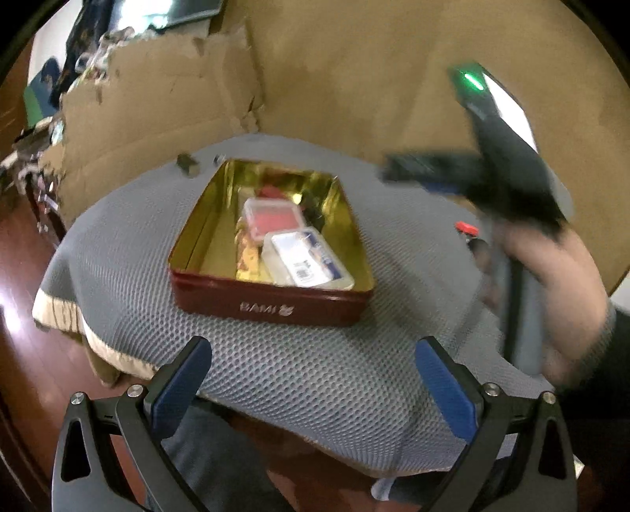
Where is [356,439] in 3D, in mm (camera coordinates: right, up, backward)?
(39, -151, -174)

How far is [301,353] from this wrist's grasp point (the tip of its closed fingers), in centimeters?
7.9

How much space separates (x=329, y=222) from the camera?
0.33 metres

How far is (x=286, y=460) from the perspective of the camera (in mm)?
499

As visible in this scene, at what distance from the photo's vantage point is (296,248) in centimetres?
23.2

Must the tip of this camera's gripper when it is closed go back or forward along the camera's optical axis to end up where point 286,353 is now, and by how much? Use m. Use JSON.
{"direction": "forward", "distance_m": 0.064}

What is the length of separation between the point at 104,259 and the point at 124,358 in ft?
0.39

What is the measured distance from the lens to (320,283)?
0.21 meters

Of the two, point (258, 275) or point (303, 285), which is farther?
point (258, 275)

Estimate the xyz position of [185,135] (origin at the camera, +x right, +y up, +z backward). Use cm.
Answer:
(-30.3, 31.7, -45.6)

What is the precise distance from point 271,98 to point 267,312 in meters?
0.62

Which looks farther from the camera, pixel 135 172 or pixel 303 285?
pixel 135 172

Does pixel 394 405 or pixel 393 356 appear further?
pixel 393 356

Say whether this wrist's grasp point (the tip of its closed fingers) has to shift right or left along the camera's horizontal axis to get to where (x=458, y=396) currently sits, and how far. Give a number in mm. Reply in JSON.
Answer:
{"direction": "right", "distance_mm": 52}

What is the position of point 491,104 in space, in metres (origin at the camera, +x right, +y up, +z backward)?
(0.101, 0.092, -0.084)

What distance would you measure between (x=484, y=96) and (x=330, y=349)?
227mm

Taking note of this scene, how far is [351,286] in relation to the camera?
21.2 cm

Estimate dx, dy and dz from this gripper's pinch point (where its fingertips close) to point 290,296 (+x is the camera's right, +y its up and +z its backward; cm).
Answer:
(-1.7, 1.3, -5.5)

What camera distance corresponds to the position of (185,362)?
0.08 m

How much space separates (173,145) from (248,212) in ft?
1.23

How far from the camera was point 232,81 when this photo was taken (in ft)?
1.69

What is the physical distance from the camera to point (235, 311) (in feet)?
0.64

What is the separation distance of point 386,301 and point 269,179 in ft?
0.80

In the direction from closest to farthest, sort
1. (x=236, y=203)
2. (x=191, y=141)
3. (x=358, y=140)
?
(x=236, y=203) < (x=191, y=141) < (x=358, y=140)

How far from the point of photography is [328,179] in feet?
1.14

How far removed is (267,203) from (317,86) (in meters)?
0.46

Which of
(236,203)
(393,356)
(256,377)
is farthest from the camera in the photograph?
(236,203)
